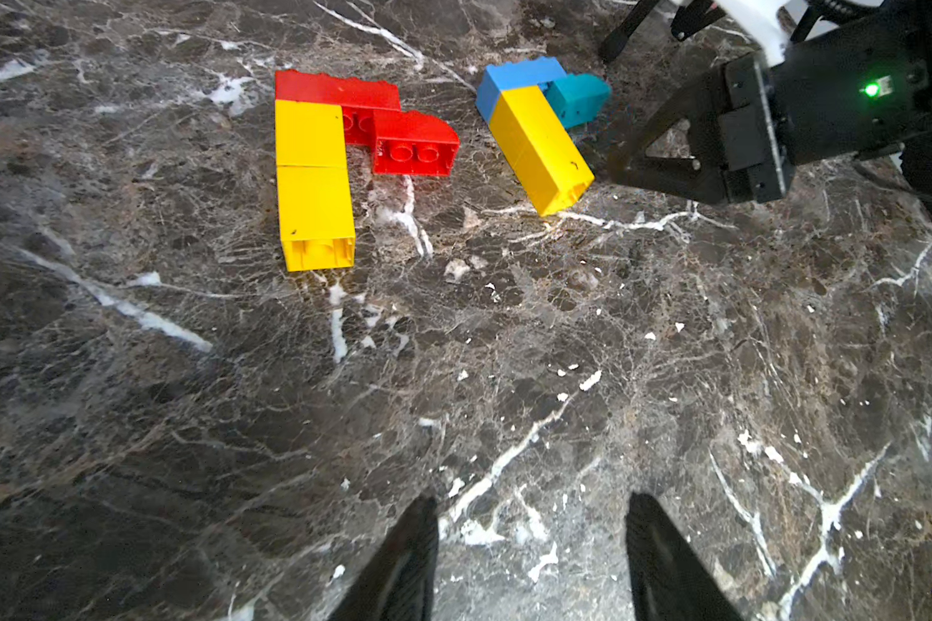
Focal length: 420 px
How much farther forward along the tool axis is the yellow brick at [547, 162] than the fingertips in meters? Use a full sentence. Looking down the gripper's axis, the fingertips are behind the yellow brick at [547, 162] by 0.212m.
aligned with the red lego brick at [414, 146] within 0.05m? No.
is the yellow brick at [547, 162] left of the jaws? No.
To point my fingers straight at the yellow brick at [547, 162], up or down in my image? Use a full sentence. From the wrist cam's viewpoint, getting the tool on the yellow brick at [547, 162] means going up.
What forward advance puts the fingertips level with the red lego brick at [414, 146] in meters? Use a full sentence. Along where the gripper points, the separation between its tips and the red lego brick at [414, 146] is 0.195m.
